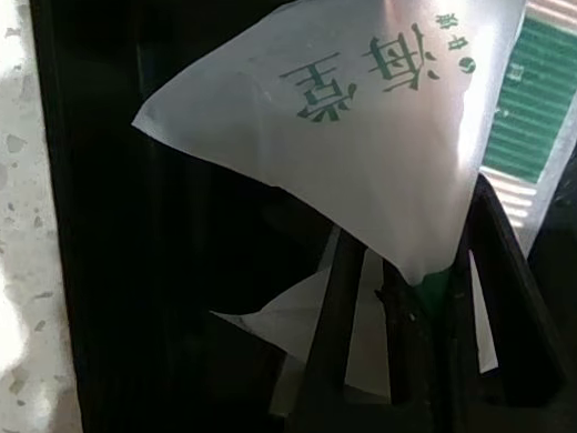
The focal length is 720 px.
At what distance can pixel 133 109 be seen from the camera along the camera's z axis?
13.9cm

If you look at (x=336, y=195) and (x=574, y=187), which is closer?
(x=336, y=195)

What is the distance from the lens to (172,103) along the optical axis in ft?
0.371

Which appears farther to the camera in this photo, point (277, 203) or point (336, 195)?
point (277, 203)

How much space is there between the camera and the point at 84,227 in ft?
0.391

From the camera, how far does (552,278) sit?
144 mm

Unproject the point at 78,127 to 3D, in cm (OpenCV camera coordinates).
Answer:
(-3.3, -1.4, 11.7)

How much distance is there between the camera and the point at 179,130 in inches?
4.45

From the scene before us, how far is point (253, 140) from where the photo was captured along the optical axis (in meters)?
0.105

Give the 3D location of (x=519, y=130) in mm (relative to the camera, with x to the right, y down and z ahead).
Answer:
(44, -16, 134)

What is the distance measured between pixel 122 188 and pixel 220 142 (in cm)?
3.2

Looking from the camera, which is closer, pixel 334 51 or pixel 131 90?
pixel 334 51

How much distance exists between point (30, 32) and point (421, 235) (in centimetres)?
9.9

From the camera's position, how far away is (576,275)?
0.471 ft

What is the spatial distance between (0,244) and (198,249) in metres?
0.045

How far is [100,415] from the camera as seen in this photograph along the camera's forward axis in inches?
4.79
